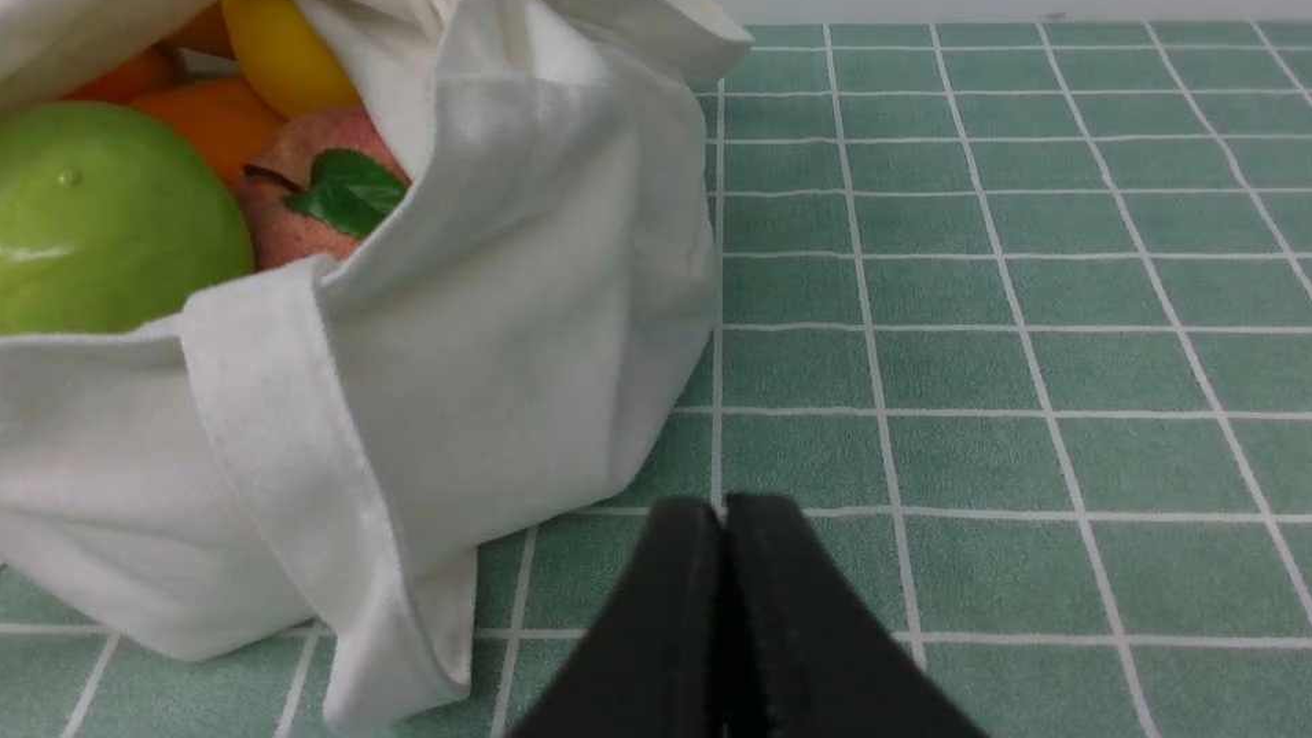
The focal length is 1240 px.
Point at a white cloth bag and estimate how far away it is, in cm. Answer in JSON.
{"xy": [519, 300], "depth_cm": 27.1}
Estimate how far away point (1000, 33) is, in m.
0.57
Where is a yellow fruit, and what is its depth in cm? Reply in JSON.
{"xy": [283, 54], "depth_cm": 37.0}
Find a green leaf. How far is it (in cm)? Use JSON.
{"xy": [322, 190], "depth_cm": 33.8}
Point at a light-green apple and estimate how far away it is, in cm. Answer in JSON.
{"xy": [76, 219], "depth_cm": 28.6}
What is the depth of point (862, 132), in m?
0.51
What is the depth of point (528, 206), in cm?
26.7
